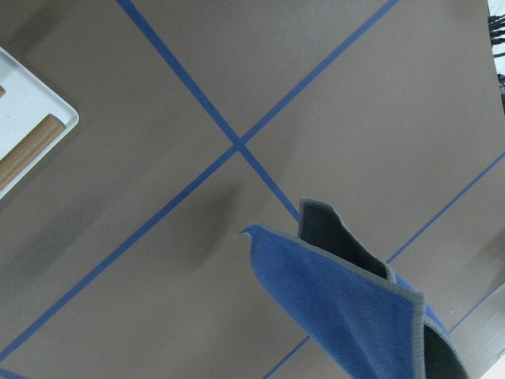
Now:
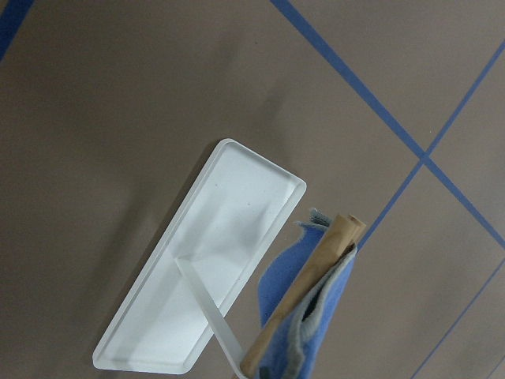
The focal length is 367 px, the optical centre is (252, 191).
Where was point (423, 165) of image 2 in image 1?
[237, 151]
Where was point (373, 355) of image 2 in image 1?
[180, 359]
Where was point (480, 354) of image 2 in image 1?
out of view
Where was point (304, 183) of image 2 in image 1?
[77, 114]
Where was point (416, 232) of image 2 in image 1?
[232, 225]
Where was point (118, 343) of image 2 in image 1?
out of view
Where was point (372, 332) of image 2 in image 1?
[178, 328]
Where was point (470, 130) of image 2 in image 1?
[295, 134]
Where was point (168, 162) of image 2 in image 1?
out of view
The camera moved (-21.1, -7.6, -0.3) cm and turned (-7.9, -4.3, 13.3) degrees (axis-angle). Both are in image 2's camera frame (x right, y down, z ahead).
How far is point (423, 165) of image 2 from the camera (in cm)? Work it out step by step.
Match in image 1: (237, 151)
Lens distortion: small
With the camera's turn undone = (237, 151) rotated by (7.9, 4.3, -13.3) degrees = (249, 101)
Shift in x = 249 − 423 = -174 px
Pixels from centre = 249 − 252 = -3 px
Depth = (focal length × move right − pixels from centre × move ahead) ÷ shift = (367 × (-21.1) − (-3) × (-0.3)) ÷ (-174) = (-7743.7 − 0.9) ÷ (-174) = -7744.6 ÷ (-174) = 44.5 cm
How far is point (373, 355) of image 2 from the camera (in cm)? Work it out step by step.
Match in image 1: (180, 359)
Lens distortion: small
With the camera's turn undone = (180, 359) rotated by (7.9, 4.3, -13.3) degrees = (243, 308)
Shift in x = 243 − 373 = -130 px
Pixels from centre = 243 − 252 = -9 px
Depth = (focal length × move right − pixels from centre × move ahead) ÷ shift = (367 × (-21.1) − (-9) × (-0.3)) ÷ (-130) = (-7743.7 − 2.7) ÷ (-130) = -7746.4 ÷ (-130) = 59.6 cm
